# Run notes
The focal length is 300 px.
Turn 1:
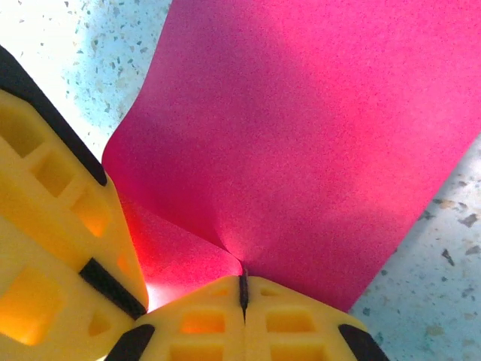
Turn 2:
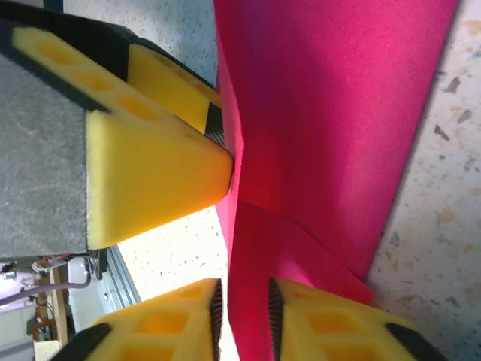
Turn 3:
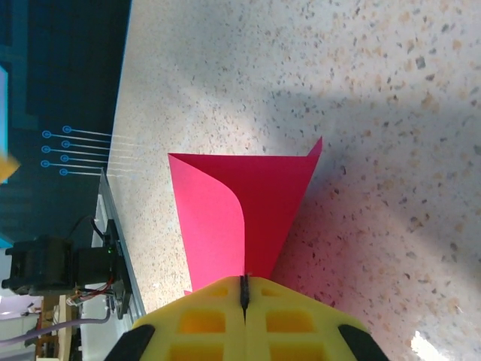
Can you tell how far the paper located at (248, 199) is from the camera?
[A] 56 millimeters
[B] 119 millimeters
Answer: B
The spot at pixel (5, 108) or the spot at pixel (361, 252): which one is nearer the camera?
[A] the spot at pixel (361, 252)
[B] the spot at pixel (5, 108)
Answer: A
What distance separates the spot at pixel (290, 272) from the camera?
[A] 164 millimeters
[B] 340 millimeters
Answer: A
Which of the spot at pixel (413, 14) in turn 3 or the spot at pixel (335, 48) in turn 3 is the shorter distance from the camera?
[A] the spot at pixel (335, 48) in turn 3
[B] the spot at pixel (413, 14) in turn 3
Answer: B
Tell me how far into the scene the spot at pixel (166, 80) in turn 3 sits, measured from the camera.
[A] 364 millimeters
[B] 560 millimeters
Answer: A
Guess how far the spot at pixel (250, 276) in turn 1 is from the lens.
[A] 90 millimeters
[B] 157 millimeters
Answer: A
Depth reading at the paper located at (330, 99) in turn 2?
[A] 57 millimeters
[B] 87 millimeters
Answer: B
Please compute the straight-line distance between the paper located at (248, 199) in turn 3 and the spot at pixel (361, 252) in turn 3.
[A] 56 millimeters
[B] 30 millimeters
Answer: A
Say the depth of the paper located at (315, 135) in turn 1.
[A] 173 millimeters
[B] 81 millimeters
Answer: B
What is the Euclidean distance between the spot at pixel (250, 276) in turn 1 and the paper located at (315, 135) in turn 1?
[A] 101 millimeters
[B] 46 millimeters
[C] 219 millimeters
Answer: B
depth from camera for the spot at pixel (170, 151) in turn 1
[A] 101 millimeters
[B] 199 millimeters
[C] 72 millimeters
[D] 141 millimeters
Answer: A
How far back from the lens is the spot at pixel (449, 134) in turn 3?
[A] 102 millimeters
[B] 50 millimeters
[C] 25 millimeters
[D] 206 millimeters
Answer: A
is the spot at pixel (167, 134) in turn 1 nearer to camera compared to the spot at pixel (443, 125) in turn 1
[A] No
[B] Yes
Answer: A
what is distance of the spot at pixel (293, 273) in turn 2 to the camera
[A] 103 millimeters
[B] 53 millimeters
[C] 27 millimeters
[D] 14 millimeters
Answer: A
